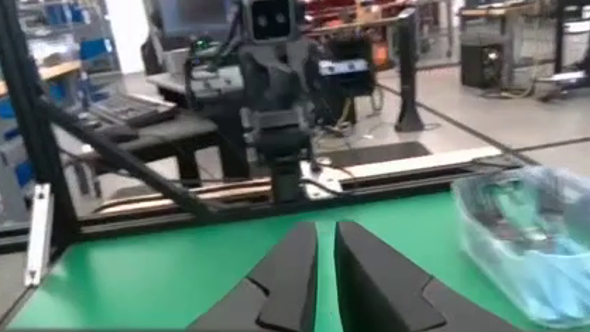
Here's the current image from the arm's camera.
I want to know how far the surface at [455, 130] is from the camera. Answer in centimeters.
363.6
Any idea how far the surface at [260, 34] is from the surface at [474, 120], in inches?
149.2
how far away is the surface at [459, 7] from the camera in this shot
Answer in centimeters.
486.3
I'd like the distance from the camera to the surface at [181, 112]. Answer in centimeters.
133.3
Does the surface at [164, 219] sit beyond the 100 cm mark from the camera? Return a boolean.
False
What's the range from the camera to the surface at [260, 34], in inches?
17.4
